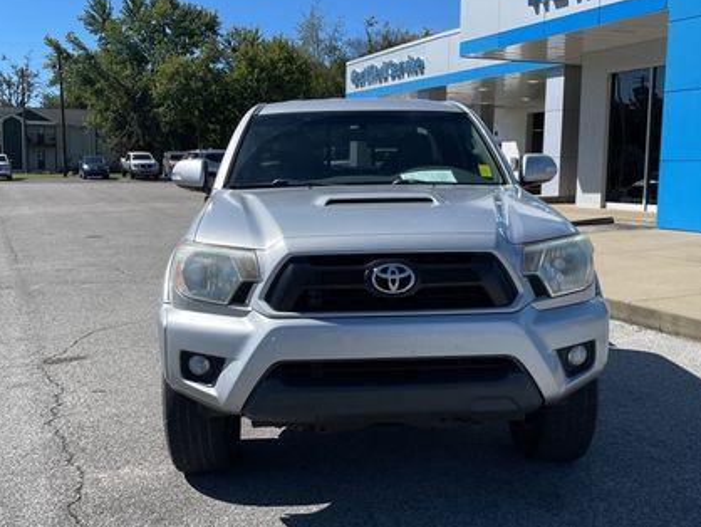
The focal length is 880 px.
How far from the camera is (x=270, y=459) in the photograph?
450 centimetres

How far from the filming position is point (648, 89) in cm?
1960

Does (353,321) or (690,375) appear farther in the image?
(690,375)

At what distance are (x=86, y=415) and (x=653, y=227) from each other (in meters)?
13.1

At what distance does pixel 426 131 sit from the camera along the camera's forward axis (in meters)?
5.36

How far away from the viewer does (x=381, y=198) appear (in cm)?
413

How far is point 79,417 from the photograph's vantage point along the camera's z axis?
17.3ft

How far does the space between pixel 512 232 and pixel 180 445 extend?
1.77 metres

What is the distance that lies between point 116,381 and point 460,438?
259cm

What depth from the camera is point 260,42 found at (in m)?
68.7

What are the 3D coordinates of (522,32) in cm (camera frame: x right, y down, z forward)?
(393, -527, 2003)

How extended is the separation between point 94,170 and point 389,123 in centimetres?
5857

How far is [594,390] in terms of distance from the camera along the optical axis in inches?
157

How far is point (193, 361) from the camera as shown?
361 centimetres

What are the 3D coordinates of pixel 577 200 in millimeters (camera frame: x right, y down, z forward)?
(5789, -1601, 22270)

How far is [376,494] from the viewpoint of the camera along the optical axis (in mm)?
4022

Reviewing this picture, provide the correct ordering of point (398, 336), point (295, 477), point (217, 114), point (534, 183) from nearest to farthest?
point (398, 336) < point (295, 477) < point (534, 183) < point (217, 114)

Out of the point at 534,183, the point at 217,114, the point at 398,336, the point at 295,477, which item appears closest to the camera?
the point at 398,336

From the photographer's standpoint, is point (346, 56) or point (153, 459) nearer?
point (153, 459)

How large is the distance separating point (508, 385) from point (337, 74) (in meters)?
72.3

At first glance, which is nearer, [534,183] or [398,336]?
[398,336]

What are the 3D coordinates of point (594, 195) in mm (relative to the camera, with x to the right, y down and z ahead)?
(6012, -1672, 21532)

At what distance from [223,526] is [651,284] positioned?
673 cm
